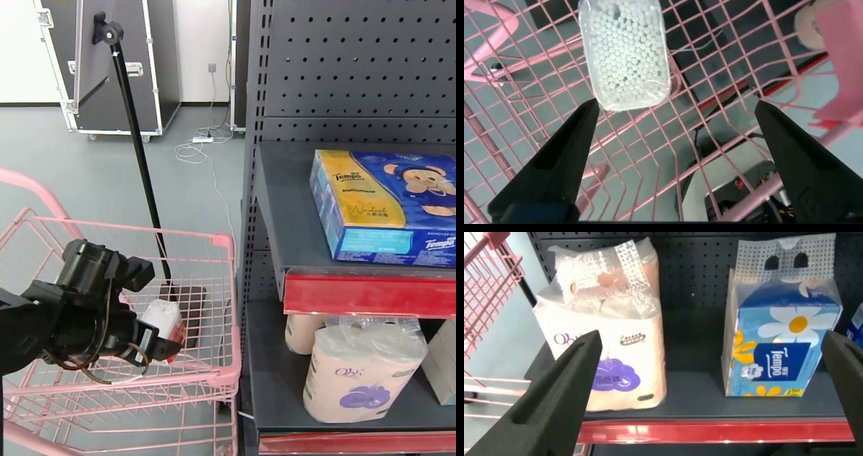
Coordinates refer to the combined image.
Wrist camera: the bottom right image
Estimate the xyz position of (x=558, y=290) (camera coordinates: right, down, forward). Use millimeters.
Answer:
(-139, -71, 400)

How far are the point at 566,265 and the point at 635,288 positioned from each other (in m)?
0.149

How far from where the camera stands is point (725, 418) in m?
0.471

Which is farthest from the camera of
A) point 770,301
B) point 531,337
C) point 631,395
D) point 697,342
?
point 531,337

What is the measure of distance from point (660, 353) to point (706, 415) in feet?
0.458

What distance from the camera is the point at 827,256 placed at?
36.1 centimetres

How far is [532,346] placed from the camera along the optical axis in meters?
1.264

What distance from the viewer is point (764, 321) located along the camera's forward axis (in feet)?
1.200

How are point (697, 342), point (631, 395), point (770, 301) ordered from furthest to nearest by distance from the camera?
1. point (697, 342)
2. point (631, 395)
3. point (770, 301)

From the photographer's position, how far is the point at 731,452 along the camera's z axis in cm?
80.8

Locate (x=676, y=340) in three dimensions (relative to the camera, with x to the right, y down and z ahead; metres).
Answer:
(0.028, -0.007, 0.594)

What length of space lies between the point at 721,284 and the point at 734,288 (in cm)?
24.3

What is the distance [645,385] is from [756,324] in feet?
0.621

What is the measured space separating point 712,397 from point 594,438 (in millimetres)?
210

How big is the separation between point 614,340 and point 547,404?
11.77 inches

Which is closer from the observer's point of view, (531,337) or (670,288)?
(670,288)

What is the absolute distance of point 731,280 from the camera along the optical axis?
0.409 meters

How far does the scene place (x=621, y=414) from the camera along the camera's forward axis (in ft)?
1.581

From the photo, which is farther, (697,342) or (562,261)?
(697,342)

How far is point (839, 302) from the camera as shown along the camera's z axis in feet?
1.149

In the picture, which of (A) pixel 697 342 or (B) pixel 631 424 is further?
(A) pixel 697 342

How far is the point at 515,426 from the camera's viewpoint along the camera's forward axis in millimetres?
78

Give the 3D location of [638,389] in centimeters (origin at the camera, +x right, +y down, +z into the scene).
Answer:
(-3.7, 7.1, 44.9)
